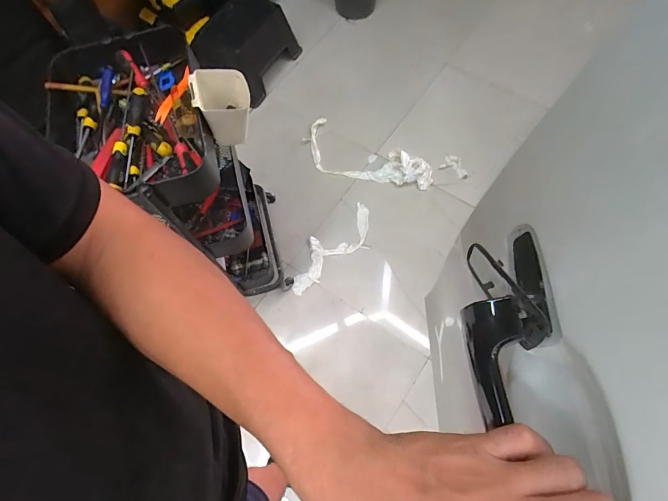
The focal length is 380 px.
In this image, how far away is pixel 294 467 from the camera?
21.4 cm

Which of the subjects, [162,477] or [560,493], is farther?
[162,477]

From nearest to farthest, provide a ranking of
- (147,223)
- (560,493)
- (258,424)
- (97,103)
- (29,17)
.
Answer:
(560,493) → (258,424) → (147,223) → (97,103) → (29,17)

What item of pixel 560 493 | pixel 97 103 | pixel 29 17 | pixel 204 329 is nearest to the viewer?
pixel 560 493

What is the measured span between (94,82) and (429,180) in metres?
1.15

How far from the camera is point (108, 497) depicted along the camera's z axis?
0.702ft

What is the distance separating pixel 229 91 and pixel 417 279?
2.956 feet

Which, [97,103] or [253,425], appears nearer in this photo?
[253,425]

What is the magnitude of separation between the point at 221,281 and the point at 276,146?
153.2 cm

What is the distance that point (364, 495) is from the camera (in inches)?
8.08

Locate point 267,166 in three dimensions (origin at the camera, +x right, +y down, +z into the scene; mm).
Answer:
(-292, -369, 1681)

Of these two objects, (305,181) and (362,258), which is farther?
(305,181)

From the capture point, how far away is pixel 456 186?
1551 mm

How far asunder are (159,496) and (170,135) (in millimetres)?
761

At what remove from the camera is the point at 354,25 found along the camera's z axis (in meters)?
1.86

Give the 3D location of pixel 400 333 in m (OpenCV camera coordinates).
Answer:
(0.241, 0.300, 1.389)

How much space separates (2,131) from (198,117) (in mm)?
621

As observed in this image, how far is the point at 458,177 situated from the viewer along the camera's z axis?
61.91 inches

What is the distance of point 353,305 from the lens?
143.6 cm

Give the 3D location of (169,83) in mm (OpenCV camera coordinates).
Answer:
(-390, -394, 910)

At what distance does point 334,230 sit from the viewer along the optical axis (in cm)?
152.7

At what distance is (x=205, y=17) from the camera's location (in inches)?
71.09

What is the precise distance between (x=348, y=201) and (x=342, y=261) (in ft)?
0.87
